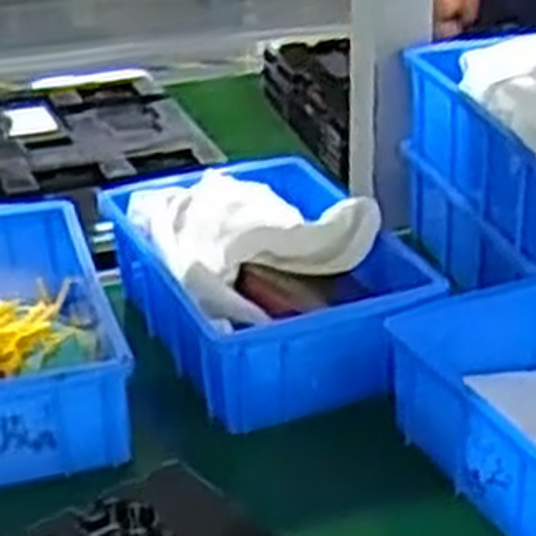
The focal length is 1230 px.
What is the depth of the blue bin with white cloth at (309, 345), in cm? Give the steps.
Opposite edges: (146, 330), (413, 250)
Real span ≈ 16.1 cm
Span in the image = √((413 − 146)² + (330 − 250)²) = 279 px
Depth = focal length × real span ÷ span in the image = 1230 × 16.1 ÷ 279 = 71.0 cm
